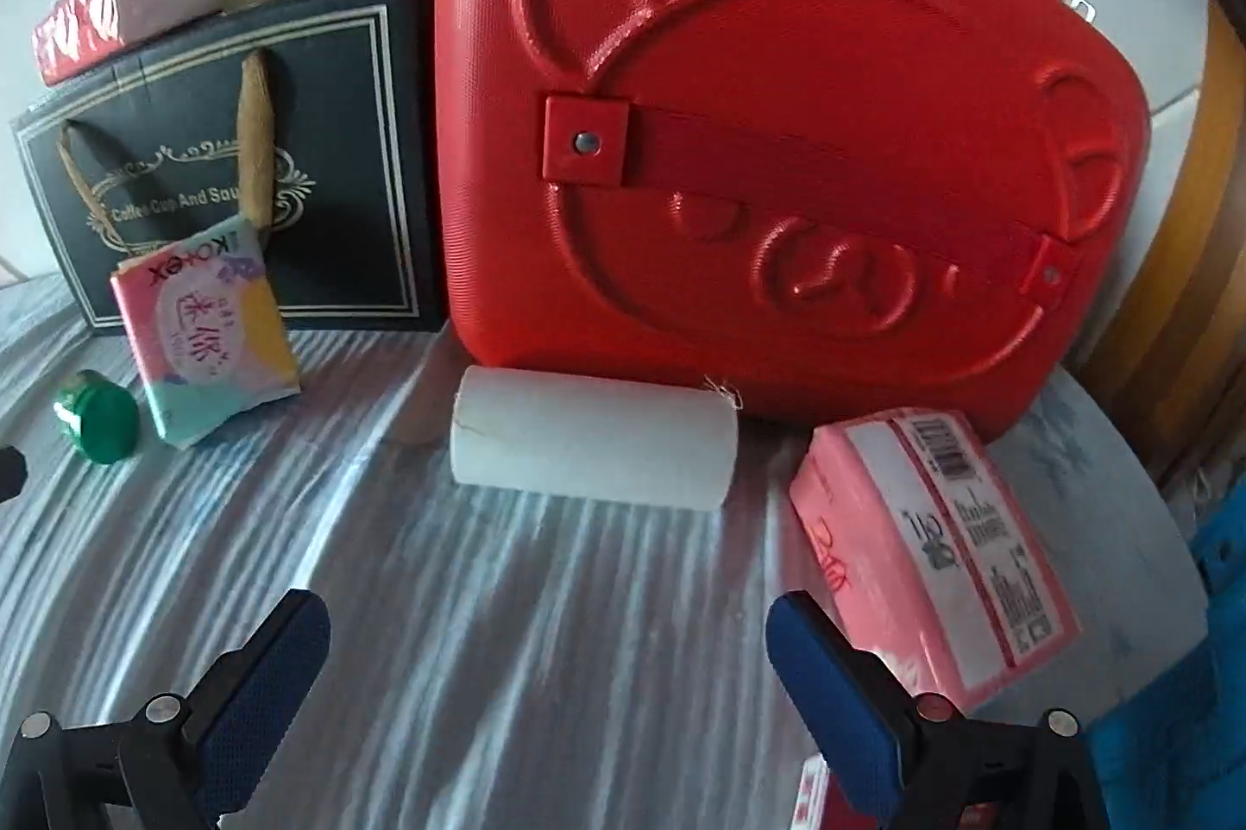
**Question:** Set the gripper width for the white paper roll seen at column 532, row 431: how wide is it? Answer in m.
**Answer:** Best guess: 0.043 m.

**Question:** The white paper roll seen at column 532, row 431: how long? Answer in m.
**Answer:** That's around 0.099 m.

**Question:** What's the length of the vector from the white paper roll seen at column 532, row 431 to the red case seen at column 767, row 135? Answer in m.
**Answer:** Roughly 0.125 m.

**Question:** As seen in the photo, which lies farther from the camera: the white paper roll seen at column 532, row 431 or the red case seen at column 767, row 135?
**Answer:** The white paper roll is more distant.

